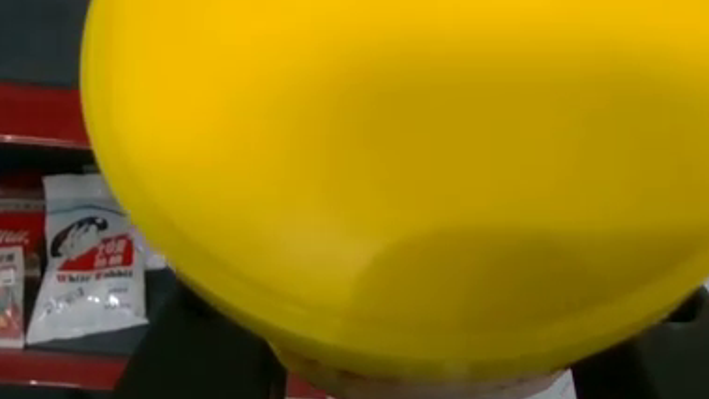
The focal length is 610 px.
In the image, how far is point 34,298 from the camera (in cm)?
75.9

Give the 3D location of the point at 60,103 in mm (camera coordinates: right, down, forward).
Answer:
(-192, -63, 402)

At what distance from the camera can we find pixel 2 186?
33.63 inches

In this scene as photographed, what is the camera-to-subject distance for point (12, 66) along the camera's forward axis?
41.6 centimetres

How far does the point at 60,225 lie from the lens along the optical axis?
0.781 m

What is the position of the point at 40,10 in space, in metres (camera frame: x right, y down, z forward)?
(-0.241, -0.145, 0.466)

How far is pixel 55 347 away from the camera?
73.6 centimetres

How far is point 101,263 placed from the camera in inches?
30.03

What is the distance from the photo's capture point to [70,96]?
0.398 meters

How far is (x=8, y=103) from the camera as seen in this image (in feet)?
1.329

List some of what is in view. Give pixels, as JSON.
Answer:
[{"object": "yellow-lidded can", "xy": [448, 83]}]

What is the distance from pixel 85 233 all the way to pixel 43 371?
0.166 meters
